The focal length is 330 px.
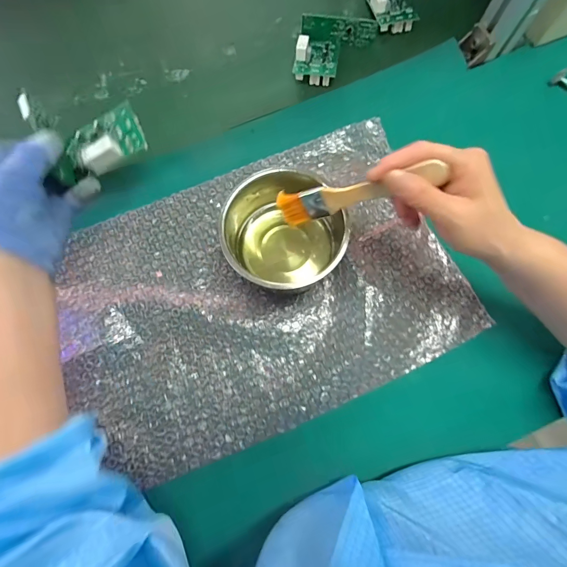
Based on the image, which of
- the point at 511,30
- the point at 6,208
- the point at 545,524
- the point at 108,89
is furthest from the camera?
the point at 108,89

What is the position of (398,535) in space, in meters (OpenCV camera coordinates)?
(0.079, 0.174, 0.226)

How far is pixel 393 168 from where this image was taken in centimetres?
24.5

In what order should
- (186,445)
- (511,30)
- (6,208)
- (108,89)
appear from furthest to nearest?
(108,89)
(511,30)
(186,445)
(6,208)

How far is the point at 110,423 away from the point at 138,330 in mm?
96

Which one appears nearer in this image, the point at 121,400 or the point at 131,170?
the point at 121,400

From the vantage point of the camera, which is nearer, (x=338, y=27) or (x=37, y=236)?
(x=37, y=236)

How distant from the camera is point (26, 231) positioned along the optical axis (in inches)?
9.98

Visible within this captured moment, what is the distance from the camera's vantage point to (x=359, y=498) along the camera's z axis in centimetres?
24.0

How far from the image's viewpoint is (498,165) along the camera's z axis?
0.639 m

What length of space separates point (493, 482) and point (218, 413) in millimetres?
238

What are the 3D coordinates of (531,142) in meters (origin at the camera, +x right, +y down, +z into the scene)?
(0.426, -0.242, 0.560)

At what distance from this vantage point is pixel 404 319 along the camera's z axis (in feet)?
1.122

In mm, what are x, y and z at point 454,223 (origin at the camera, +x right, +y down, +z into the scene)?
(126, -44, 240)

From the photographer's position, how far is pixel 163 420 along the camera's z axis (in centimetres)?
33.0

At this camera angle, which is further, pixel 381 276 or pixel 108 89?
pixel 108 89

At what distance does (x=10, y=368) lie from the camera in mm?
229

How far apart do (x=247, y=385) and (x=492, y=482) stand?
0.717 ft

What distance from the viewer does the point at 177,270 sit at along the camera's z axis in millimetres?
373

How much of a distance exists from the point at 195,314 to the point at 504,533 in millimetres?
301

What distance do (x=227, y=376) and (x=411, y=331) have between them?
199 millimetres

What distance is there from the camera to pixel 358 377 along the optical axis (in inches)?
12.96

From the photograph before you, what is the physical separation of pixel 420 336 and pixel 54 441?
0.329 metres
